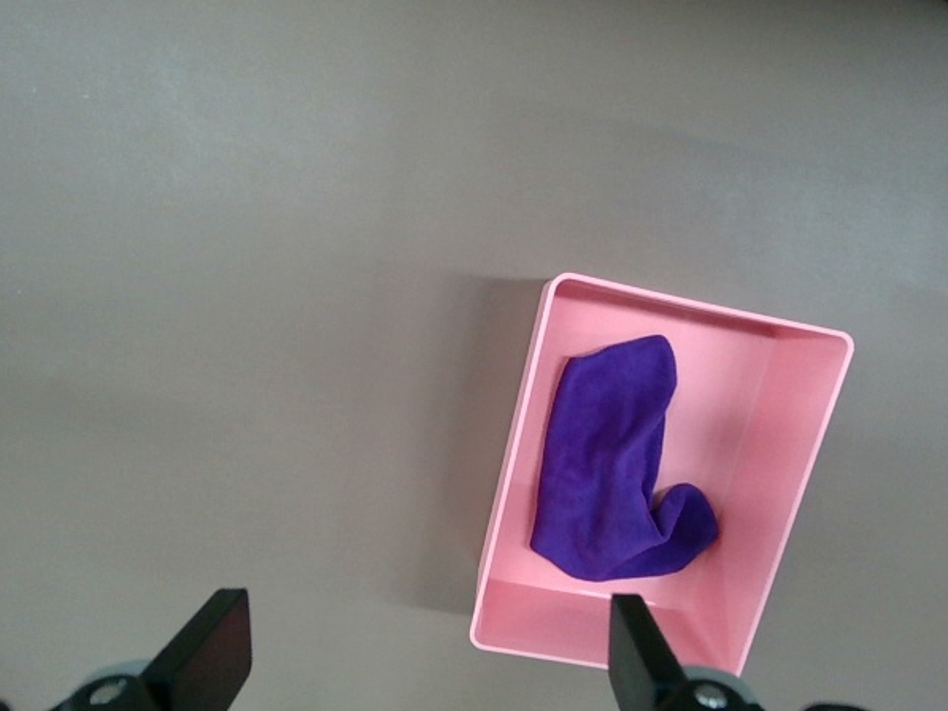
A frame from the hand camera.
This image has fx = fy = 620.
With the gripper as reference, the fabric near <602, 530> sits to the right.
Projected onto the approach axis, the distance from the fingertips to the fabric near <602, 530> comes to 39.3 centimeters.
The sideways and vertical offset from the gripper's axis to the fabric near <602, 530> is 13.1 centimeters right and 12.4 centimeters down.
